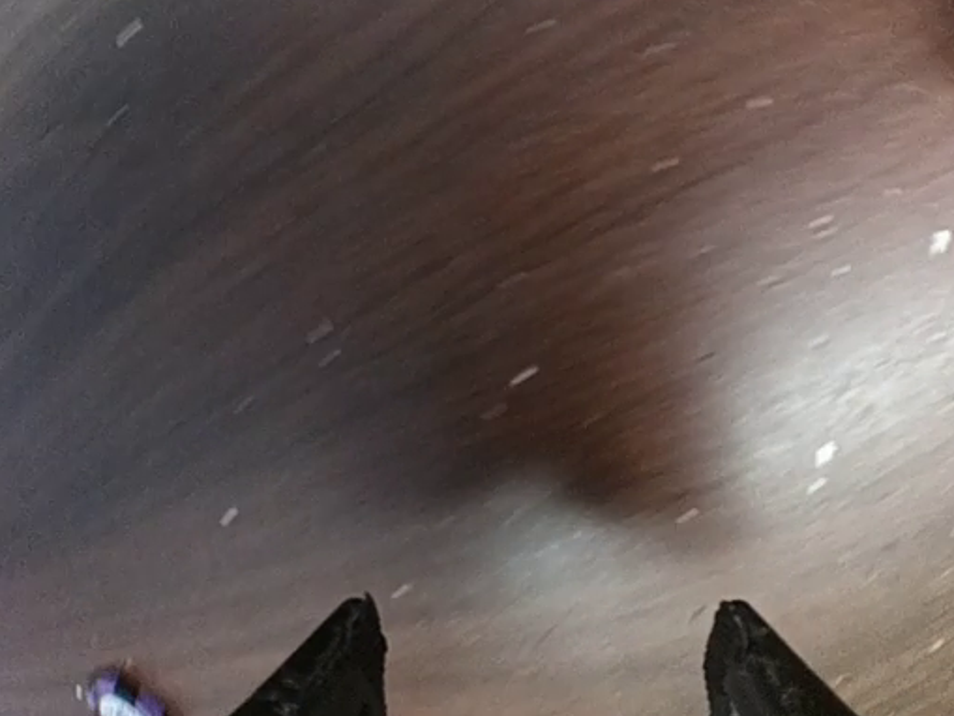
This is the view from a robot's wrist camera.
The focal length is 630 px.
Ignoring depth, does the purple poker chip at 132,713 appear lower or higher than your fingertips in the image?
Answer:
lower
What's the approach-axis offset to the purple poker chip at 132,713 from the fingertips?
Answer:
2.0 centimeters
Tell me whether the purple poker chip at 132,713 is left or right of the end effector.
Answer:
left
